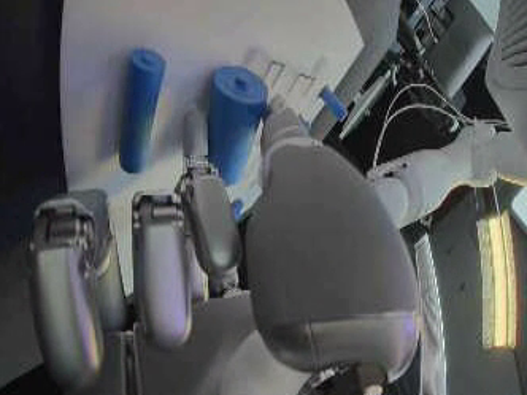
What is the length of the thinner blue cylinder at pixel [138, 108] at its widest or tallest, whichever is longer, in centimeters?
4.7
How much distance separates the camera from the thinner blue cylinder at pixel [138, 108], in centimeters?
7.8
